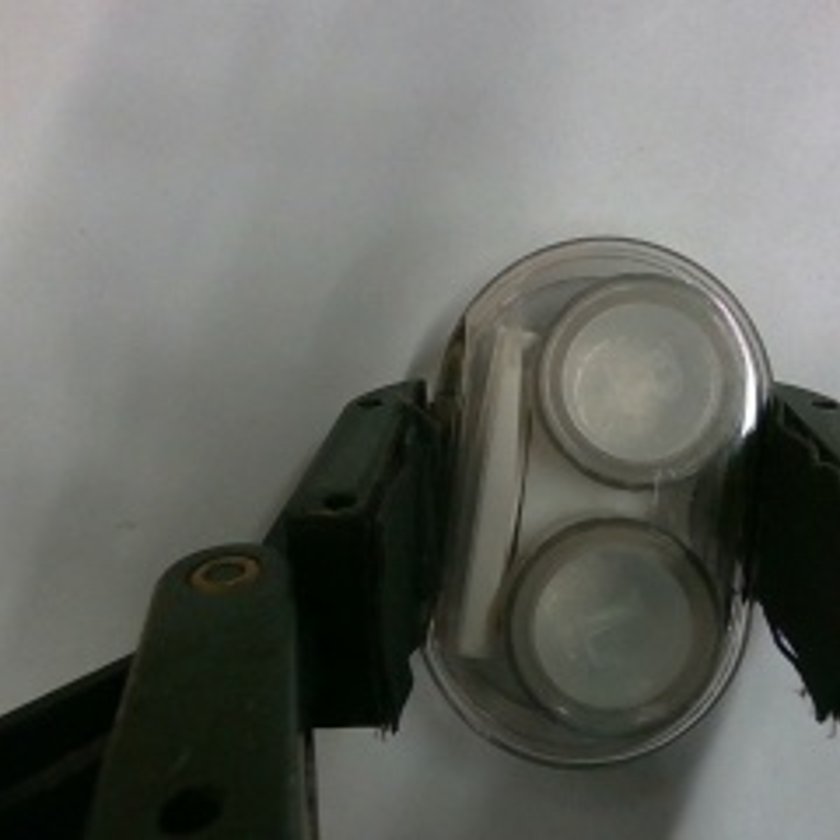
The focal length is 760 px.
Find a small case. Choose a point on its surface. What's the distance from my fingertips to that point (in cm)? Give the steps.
Where the fingertips would meet: at (582, 471), depth ≈ 11.4 cm
Small case: at (593, 502), depth ≈ 8.3 cm
Ahead = object depth - fingertip depth = 8.3 - 11.4 = -3.1 cm
Right of the fingertips ≈ -0.1 cm
Down from the fingertips ≈ 0.1 cm
Distance = √(ahead² + right² + down²) = √((-3.1)² + (-0.1)² + 0.1²) = 3.1 cm
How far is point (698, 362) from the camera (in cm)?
8.3
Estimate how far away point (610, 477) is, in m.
0.082
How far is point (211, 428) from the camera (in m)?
0.107
